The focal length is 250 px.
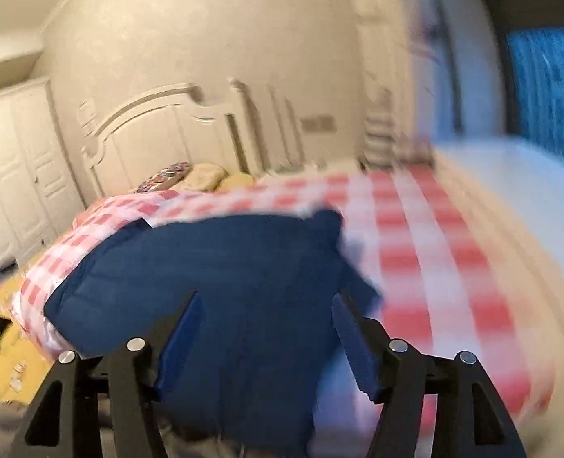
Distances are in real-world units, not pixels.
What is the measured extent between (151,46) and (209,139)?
0.806 metres

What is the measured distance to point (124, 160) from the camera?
158.9cm

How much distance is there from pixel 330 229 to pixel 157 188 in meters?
1.091

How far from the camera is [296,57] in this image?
1090mm

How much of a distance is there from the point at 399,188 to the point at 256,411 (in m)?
0.516

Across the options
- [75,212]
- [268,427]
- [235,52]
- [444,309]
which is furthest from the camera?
[75,212]

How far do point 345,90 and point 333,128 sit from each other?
222 millimetres

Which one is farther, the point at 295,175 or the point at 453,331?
the point at 295,175

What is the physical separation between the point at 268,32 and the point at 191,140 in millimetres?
801

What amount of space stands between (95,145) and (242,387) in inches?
89.37

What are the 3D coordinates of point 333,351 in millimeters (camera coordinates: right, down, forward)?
(48, 112, 209)

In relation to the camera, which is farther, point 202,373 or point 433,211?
point 433,211

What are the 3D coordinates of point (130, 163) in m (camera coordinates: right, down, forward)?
(-1.126, -0.500, 1.596)

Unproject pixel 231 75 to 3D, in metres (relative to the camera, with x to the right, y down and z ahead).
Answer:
(-0.272, -0.859, 1.202)

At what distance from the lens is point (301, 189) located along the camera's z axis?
628 mm

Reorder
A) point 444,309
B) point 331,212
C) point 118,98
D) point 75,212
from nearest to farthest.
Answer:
point 444,309 < point 331,212 < point 118,98 < point 75,212

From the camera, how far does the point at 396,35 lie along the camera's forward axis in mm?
443

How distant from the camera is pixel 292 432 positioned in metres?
0.147

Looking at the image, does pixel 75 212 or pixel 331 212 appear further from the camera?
pixel 75 212

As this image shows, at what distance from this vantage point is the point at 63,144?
67.53 inches

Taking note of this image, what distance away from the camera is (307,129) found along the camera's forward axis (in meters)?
1.288

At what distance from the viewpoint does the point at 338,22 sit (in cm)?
93.4

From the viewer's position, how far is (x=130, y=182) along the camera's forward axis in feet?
5.525
